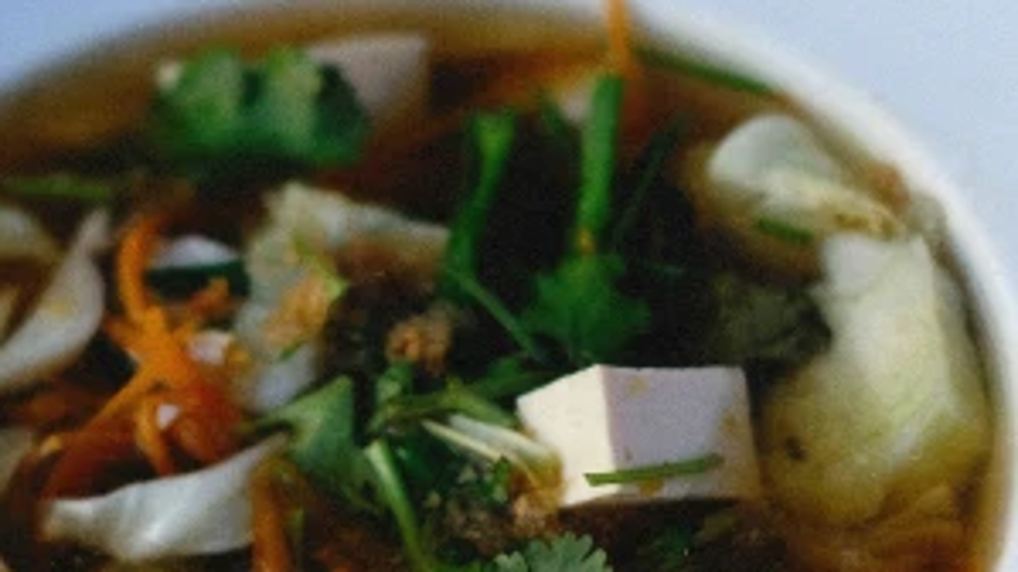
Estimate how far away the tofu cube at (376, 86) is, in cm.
66.3
